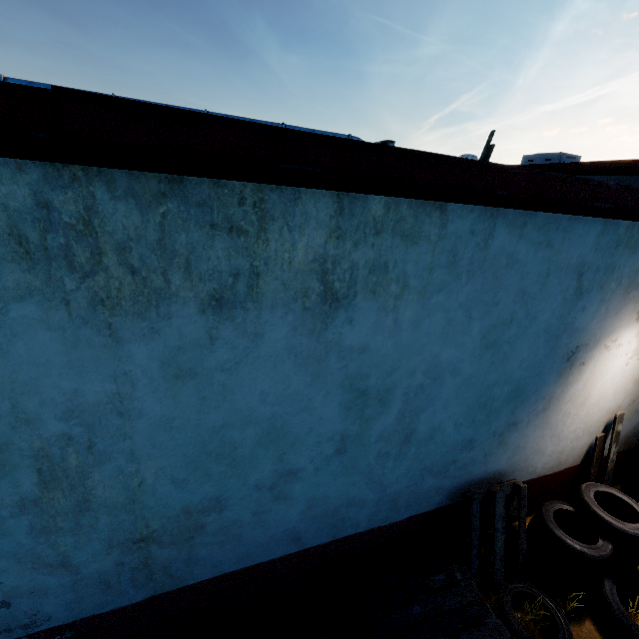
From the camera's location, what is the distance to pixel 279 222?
1.82m

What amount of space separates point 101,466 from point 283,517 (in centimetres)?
152

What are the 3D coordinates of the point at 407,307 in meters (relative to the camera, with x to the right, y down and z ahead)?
(0.65, -0.09, 2.36)

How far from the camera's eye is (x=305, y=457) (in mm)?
2586

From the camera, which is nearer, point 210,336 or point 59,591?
point 210,336

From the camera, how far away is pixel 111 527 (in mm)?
2207

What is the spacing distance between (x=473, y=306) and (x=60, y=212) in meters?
2.71

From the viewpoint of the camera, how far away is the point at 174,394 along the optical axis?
78.6 inches

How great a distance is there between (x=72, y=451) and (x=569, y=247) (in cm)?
395

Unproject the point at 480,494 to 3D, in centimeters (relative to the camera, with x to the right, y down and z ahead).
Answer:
(178, 194, 353)

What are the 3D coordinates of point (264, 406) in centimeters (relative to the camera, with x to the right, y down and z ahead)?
(-39, 62, 226)

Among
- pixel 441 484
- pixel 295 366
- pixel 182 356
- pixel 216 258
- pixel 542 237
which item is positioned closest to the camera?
pixel 216 258

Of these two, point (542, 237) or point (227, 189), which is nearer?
point (227, 189)

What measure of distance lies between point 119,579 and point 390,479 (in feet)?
7.67

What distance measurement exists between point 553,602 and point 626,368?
2730mm

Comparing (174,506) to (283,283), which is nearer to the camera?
(283,283)

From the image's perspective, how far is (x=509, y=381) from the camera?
3.14 metres

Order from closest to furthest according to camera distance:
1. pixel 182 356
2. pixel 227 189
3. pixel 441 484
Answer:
pixel 227 189 → pixel 182 356 → pixel 441 484

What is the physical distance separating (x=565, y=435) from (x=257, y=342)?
4154mm

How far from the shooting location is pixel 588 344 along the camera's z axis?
3.37m

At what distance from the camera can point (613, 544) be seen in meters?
3.62

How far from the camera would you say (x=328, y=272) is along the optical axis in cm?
204

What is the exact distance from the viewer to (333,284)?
2082mm
